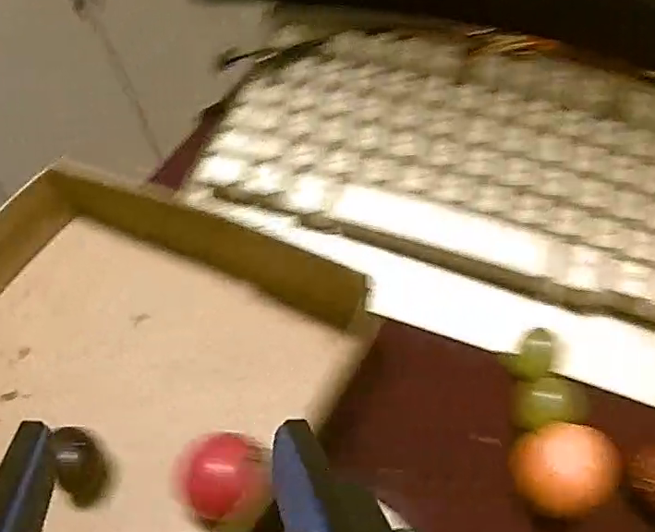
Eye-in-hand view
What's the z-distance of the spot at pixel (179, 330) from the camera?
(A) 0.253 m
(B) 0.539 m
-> (A) 0.253 m
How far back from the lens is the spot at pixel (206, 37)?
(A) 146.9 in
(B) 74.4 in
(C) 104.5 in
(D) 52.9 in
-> (D) 52.9 in
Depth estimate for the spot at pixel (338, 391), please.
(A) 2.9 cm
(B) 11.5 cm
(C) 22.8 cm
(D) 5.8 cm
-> (C) 22.8 cm
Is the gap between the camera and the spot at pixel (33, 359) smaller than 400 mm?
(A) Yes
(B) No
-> (A) Yes
